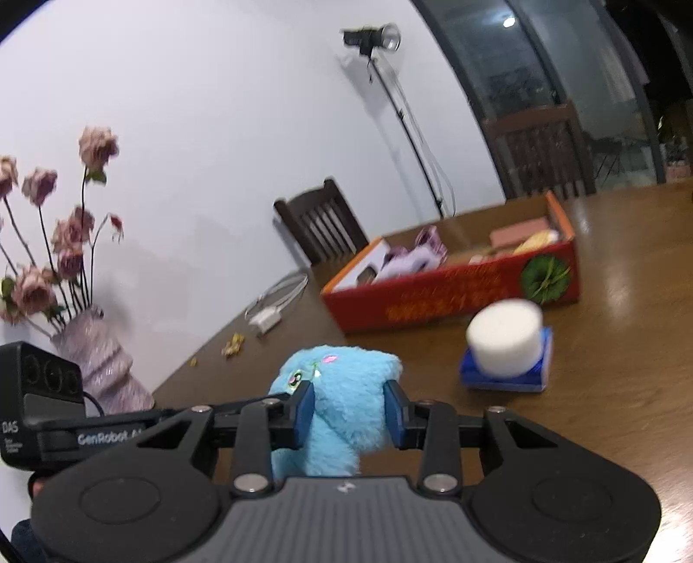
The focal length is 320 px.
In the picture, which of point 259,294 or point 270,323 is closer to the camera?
point 270,323

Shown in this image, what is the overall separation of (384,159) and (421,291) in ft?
5.648

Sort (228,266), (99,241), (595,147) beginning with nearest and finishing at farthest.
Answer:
1. (99,241)
2. (228,266)
3. (595,147)

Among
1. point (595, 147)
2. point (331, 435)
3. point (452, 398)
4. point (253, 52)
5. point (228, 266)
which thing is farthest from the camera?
point (595, 147)

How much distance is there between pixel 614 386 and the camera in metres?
0.179

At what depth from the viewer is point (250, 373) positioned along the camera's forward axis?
0.497 metres

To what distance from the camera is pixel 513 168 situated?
108.9cm

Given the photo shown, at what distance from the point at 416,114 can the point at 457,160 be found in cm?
37.2

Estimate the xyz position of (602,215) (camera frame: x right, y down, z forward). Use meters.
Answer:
(0.442, -0.169, 0.409)

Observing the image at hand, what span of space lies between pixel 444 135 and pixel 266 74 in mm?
1104

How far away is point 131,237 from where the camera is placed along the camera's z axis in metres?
0.633

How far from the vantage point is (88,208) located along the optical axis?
21.00 inches

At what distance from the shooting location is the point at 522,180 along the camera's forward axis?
113.7cm

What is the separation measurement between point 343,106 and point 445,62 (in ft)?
2.294

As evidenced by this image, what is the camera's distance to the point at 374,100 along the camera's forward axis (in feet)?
5.554

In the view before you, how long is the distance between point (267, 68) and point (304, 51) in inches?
17.39

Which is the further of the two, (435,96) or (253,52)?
(435,96)

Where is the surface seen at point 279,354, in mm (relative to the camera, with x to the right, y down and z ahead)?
(-109, 67, 506)

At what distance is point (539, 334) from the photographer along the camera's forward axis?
7.95 inches

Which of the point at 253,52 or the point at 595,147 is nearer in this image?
the point at 253,52

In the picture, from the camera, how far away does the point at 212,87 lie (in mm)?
839

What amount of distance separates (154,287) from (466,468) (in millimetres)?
752

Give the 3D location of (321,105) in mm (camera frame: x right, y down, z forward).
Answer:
(-129, -1028, 1353)
